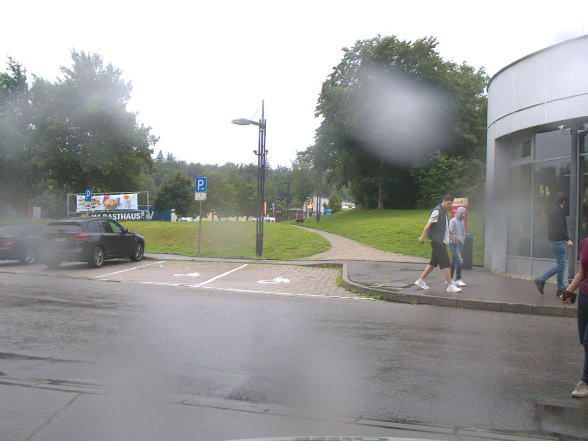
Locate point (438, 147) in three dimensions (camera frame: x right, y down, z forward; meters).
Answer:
(10.90, -5.23, 44.52)

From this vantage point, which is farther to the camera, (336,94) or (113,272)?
(336,94)

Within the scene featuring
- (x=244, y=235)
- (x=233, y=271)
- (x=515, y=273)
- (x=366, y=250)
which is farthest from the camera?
(x=244, y=235)

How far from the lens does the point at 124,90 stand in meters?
54.2

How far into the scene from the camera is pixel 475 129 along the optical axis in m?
43.0

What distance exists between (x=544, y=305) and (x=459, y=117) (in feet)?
115

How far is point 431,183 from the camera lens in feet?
134

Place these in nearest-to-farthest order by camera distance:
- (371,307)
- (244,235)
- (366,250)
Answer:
(371,307), (366,250), (244,235)

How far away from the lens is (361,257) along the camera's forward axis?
70.1ft

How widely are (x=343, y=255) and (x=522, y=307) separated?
508 inches

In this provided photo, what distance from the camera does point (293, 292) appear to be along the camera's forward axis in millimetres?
13280

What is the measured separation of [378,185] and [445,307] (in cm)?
3641

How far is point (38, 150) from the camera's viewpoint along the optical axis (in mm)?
50437

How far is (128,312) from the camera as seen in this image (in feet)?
32.6

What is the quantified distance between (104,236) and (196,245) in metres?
7.82

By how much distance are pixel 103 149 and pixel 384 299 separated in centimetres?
5262

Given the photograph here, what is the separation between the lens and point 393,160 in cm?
4757

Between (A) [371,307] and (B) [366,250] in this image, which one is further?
(B) [366,250]

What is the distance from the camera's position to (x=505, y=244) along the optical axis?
16719mm

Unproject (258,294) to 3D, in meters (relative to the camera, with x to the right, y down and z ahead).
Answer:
(-0.76, 1.52, 12.85)

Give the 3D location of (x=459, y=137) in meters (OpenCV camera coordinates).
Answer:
(11.60, -5.56, 41.21)

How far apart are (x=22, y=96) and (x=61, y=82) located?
4.65 m

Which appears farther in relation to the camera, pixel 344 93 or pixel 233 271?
pixel 344 93
